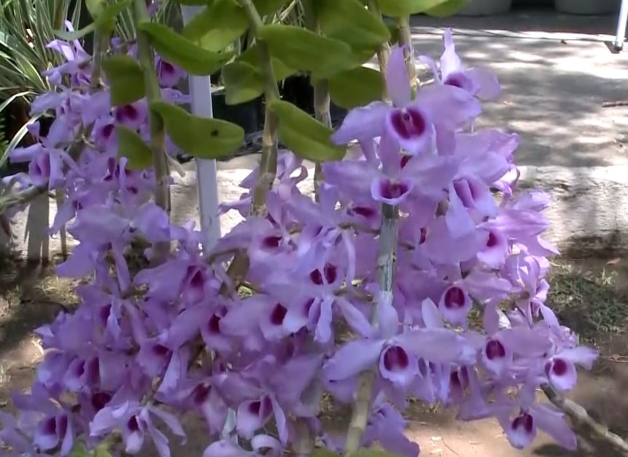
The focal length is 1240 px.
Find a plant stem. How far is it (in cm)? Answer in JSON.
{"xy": [408, 49], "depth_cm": 102.7}
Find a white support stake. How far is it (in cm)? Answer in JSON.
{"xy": [203, 165], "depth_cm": 140.3}
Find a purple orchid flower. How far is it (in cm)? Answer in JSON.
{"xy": [462, 75], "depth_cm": 105.6}
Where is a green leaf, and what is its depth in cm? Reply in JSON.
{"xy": [305, 49], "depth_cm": 96.6}
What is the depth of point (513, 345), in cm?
106.8
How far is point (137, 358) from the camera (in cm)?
101.0
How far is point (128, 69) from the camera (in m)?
1.02
